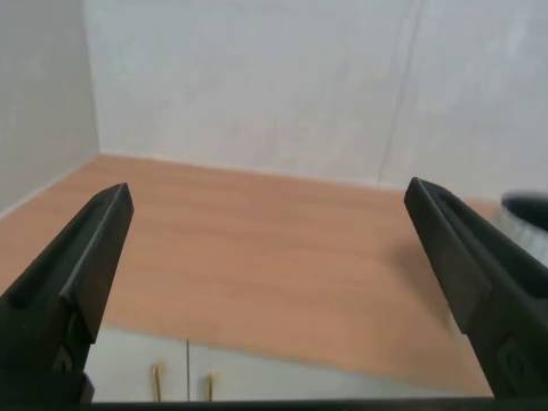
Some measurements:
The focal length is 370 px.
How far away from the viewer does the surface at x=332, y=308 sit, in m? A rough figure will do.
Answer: 0.58 metres
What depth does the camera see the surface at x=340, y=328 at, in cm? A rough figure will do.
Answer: 55 centimetres
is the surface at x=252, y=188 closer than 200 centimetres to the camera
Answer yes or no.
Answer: Yes
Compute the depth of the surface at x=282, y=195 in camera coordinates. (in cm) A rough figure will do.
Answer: 92 centimetres
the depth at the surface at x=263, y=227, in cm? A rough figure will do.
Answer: 77 centimetres
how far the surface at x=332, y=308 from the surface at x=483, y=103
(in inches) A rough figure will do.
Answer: 26 inches
